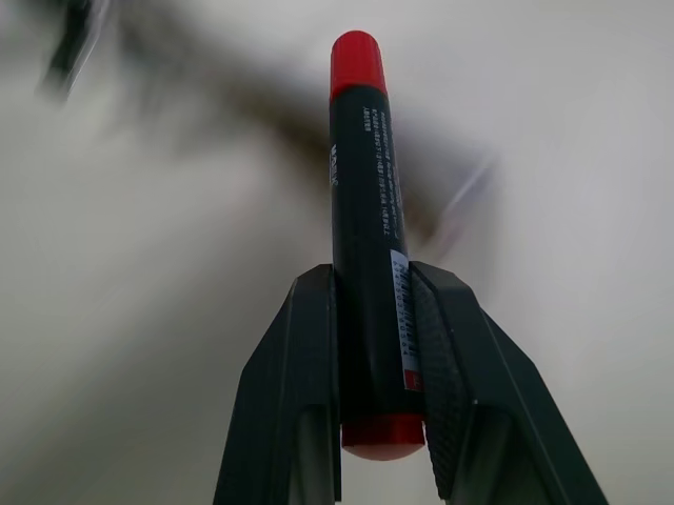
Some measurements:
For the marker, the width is 16 mm.
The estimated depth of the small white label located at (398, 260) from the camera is 90 mm.
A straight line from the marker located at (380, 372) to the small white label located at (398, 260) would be 26 mm long.
